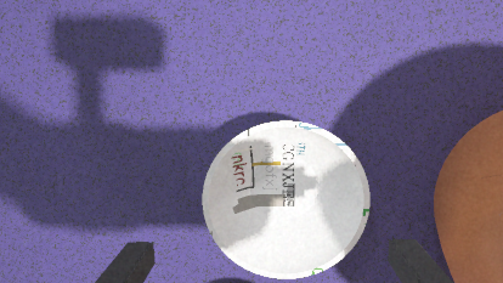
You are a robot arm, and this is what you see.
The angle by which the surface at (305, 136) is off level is 54°.
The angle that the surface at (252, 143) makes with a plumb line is 37°.
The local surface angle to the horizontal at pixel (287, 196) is 0°.
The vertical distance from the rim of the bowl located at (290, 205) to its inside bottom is 2.6 cm.
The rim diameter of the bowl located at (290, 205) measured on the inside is 8.6 cm.
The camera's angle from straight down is 12°.
